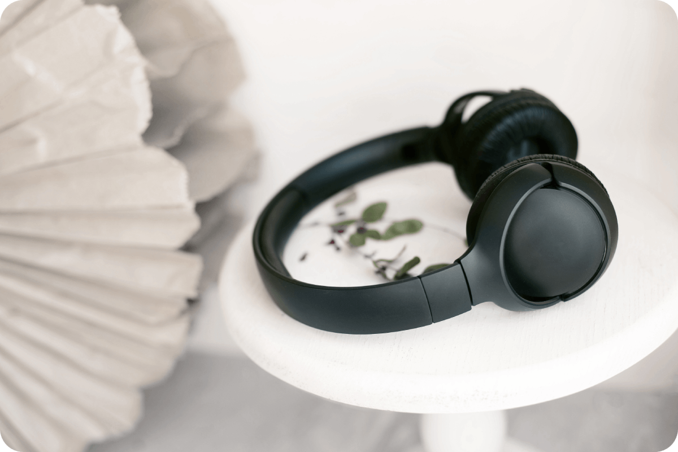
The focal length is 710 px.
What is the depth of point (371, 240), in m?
0.439
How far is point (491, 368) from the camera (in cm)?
31.8
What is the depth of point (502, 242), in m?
0.327
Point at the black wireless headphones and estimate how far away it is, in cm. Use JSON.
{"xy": [505, 219], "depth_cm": 32.7}
